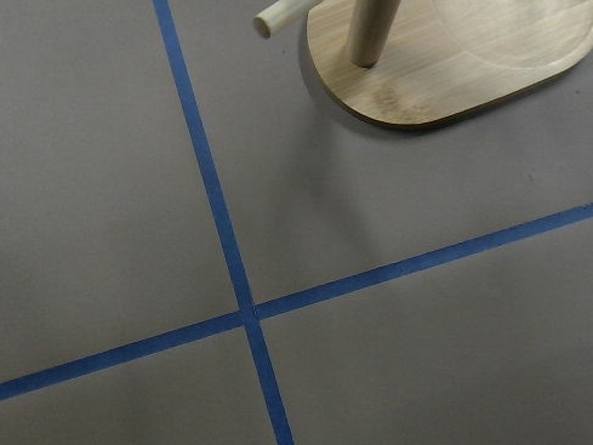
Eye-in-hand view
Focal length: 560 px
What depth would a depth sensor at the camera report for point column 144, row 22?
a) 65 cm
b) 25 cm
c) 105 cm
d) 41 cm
d)

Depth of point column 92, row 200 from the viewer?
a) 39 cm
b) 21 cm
a)

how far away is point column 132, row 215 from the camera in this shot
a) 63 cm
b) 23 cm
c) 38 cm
c)

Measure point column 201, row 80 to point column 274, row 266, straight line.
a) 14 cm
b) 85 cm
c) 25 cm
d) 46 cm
a)

